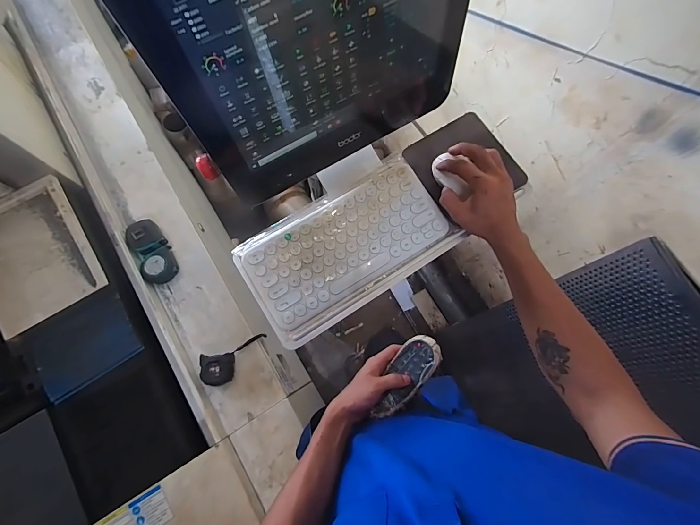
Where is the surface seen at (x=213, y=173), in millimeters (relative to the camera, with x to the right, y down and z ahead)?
(-157, -102, 396)

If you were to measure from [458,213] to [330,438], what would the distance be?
14.56 inches

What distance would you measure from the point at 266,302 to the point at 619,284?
2.382 ft

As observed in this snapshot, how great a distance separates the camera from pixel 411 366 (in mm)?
540

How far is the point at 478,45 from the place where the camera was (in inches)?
31.85

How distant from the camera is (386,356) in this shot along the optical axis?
0.564 metres

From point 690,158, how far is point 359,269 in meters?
0.561

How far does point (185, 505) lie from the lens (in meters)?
0.670

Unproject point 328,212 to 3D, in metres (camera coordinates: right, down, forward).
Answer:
(-0.031, -0.073, 0.504)

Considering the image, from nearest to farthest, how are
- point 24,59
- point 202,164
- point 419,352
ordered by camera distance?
1. point 202,164
2. point 419,352
3. point 24,59

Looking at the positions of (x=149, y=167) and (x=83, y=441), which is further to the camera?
(x=149, y=167)

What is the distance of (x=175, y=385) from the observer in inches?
30.91

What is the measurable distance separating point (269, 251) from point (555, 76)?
654 millimetres

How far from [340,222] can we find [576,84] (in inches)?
21.14

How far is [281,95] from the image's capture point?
0.350 meters

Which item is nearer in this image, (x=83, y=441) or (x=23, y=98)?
(x=83, y=441)

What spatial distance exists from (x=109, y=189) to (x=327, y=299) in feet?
2.536

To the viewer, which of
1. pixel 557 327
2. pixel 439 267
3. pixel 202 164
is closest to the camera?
pixel 202 164

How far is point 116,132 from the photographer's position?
37.18 inches

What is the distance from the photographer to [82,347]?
30.38 inches

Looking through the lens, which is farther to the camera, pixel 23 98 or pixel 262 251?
pixel 23 98

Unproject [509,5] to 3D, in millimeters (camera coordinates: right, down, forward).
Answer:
(321, -515, 691)

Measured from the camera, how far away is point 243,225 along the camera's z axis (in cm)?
152.2
